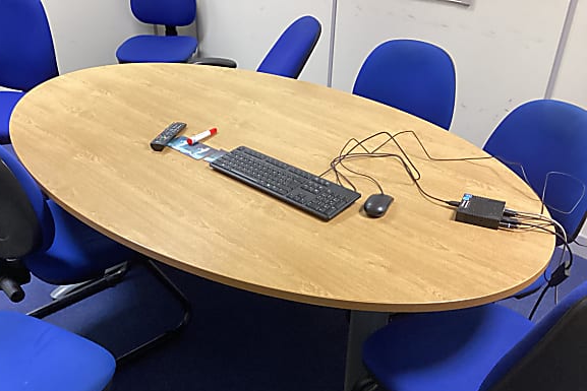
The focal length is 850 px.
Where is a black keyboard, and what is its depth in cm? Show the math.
Position in the image: (286, 182)
Endpoints: (219, 157), (349, 205)
Apparent span = sqrt((349 - 219)**2 + (205 - 157)**2) = 139 px
Physical span ~ 37.1 cm
Distance from the camera = focal length * physical span / apparent span = 850 * 37.1 / 139 = 226.9 cm
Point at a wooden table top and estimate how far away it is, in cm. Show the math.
Position in the image: (254, 222)
Endpoints: (14, 121), (547, 259)
Apparent span = sqrt((547 - 14)**2 + (259 - 121)**2) = 551 px
Physical span ~ 146.7 cm
Distance from the camera = focal length * physical span / apparent span = 850 * 146.7 / 551 = 226.3 cm
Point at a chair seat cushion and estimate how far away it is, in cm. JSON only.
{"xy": [443, 365], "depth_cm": 210.3}
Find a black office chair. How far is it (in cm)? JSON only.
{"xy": [41, 235], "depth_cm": 232.8}
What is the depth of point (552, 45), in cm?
311.2
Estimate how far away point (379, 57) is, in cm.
305.8
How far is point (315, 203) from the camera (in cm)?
218.4
